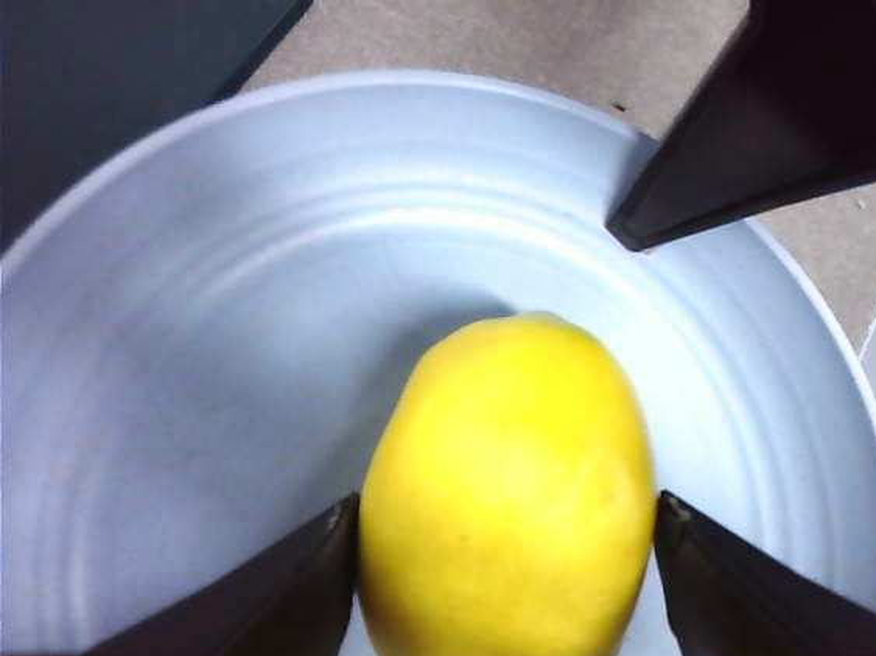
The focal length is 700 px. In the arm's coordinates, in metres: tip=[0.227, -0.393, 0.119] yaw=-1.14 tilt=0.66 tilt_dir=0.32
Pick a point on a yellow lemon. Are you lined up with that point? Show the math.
Yellow lemon: pixel (506, 515)
Going straight down, the gripper lands at: (509, 516)
Offset right in the picture ≈ -0.003 m
Offset up in the picture ≈ -0.003 m
Picture right, in the arm's axes = (cos(yaw), sin(yaw)) = (cos(-1.14), sin(-1.14)) = (0.418, -0.909)
Picture up, in the arm's axes = (-sin(yaw), cos(yaw)) = (0.909, 0.418)
Move = offset right × picture right + offset up × picture up = -0.003 × (0.418, -0.909) + (-0.003) × (0.909, 0.418) = (-0.004, 0.001) m
Target = tip + move = (0.227, -0.393) + (-0.004, 0.001) = (0.223, -0.392) m
Distance to move = √((-0.004)² + 0.001²) = 0.004 m
Lined up (within 0.02 m)? 0.004 < 0.02, so yes
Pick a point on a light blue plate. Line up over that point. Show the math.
Light blue plate: pixel (204, 311)
Going straight down, the gripper lands at: (509, 516)
Offset right in the picture ≈ -0.073 m
Offset up in the picture ≈ 0.054 m
Picture right, in the arm's axes = (cos(yaw), sin(yaw)) = (cos(-1.14), sin(-1.14)) = (0.418, -0.909)
Picture up, in the arm's axes = (-sin(yaw), cos(yaw)) = (0.909, 0.418)
Move = offset right × picture right + offset up × picture up = -0.073 × (0.418, -0.909) + 0.054 × (0.909, 0.418) = (0.019, 0.089) m
Target = tip + move = (0.227, -0.393) + (0.019, 0.089) = (0.246, -0.304) m
Distance to move = √(0.019² + 0.089²) = 0.091 m
Lined up before the move (within 0.02 m)? 0.091 ≥ 0.02, so no
